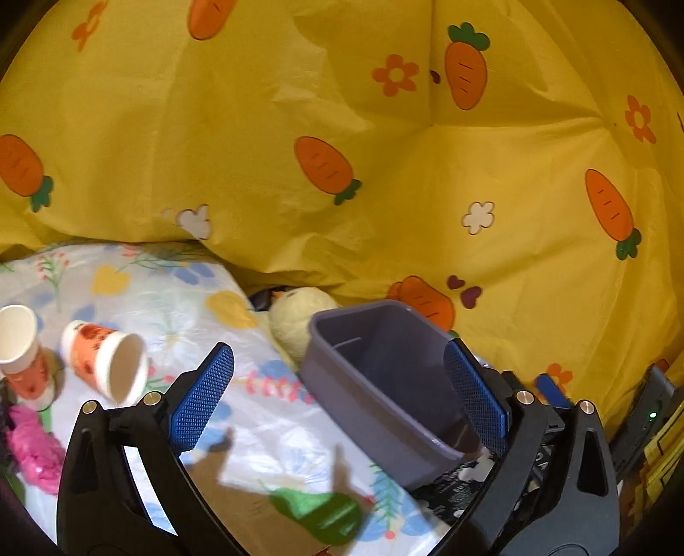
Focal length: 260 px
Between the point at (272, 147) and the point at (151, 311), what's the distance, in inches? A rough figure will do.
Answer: 12
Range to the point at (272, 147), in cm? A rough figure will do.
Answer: 38
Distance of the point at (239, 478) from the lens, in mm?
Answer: 157
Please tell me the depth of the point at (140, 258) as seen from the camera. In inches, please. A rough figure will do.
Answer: 12
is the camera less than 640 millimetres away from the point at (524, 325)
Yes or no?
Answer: Yes
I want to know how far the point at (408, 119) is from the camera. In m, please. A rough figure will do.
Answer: 0.43
